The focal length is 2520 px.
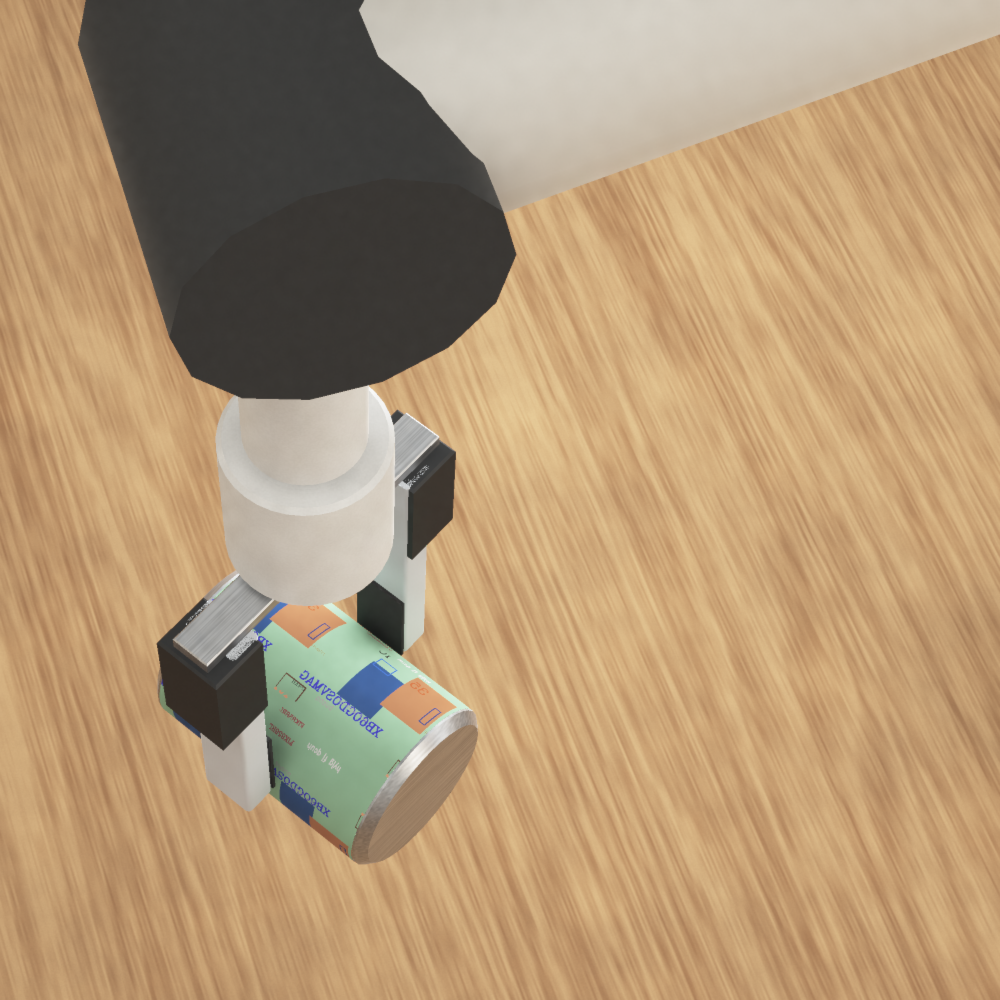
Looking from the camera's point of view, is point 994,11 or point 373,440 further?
point 373,440

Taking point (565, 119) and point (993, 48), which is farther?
point (993, 48)

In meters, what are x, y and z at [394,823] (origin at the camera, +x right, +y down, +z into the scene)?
(-0.041, 0.124, 0.970)

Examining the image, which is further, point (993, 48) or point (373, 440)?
point (993, 48)

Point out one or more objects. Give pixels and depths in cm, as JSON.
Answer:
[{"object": "can", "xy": [354, 730], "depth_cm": 95.3}]

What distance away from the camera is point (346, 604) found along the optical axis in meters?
1.348

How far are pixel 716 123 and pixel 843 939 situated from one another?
670mm

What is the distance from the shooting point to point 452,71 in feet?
2.168

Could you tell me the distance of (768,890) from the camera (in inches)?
50.21

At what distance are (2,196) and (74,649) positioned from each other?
0.992 feet

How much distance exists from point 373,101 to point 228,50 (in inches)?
1.62

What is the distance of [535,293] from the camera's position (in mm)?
1454

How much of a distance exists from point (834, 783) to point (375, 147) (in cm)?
73.6

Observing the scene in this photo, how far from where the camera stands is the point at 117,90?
67.9 cm

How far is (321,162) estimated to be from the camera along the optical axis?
2.087 feet

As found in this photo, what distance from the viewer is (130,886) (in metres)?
1.264

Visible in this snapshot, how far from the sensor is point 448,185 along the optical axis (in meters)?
0.646

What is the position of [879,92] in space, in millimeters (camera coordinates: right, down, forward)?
(231, -248, 1539)
